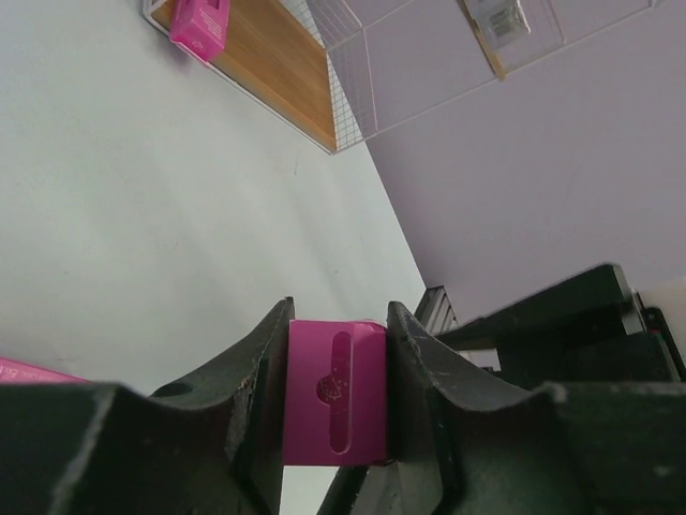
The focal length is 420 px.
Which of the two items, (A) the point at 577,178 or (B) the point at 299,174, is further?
(A) the point at 577,178

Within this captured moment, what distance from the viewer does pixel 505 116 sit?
0.705m

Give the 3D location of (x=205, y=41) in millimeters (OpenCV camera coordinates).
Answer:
(-129, -199, 378)

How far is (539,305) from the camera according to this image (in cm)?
23.3

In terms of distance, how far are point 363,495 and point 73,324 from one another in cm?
35.5

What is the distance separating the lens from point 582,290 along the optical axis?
0.730 feet

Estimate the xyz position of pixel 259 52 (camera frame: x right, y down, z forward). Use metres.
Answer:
(-0.104, -0.250, 0.499)

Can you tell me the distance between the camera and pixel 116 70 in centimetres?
33.5

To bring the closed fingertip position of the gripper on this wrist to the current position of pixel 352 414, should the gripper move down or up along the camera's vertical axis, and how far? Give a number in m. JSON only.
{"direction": "down", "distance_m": 0.024}

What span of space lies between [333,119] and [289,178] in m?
0.167

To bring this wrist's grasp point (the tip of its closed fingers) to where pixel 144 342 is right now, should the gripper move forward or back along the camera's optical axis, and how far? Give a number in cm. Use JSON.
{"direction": "forward", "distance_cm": 14.8}

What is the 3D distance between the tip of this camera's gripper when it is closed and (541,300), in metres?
0.139

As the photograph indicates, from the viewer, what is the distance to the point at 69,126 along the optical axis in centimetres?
29.1

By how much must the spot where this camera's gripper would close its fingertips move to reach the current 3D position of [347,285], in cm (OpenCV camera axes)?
(0.3, 1.6, 40.9)

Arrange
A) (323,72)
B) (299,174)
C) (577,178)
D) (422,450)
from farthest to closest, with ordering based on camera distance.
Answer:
(577,178) > (323,72) > (299,174) > (422,450)

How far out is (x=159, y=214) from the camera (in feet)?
1.103

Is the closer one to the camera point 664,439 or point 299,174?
point 664,439

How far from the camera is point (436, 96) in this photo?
2.395 feet

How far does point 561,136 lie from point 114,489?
0.784 metres

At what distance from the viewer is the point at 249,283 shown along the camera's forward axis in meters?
0.402

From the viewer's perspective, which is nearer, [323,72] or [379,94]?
[323,72]

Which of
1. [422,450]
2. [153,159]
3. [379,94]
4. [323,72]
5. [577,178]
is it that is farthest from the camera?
[379,94]

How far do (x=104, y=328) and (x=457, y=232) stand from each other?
26.26 inches

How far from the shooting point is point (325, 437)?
0.364 ft

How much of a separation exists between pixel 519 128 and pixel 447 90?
5.43 inches

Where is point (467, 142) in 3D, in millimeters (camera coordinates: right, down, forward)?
(215, -211, 743)

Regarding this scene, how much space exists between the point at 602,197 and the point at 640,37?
0.787 feet
